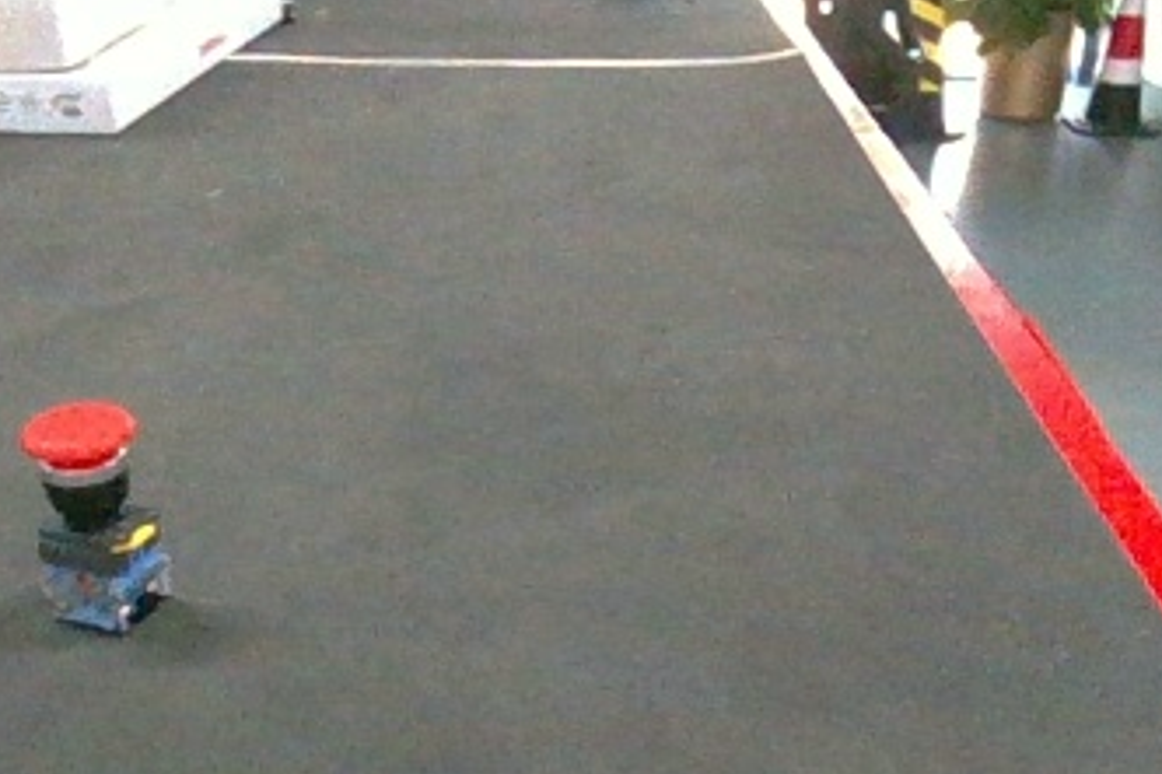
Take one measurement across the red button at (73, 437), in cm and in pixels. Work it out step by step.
True span ~ 3.8 cm
Endpoints: (22, 437), (134, 437)
Apparent span = 134 - 22 = 112 px
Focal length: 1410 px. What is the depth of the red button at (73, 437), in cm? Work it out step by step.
Distance = focal length * true span / apparent span = 1410 * 3.8 / 112 = 47.8 cm
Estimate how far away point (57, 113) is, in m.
1.141
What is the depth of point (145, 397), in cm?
71.2
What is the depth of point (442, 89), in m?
1.307
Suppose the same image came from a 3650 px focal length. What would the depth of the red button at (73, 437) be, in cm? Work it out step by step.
Distance = focal length * true span / apparent span = 3650 * 3.8 / 112 = 123.8 cm
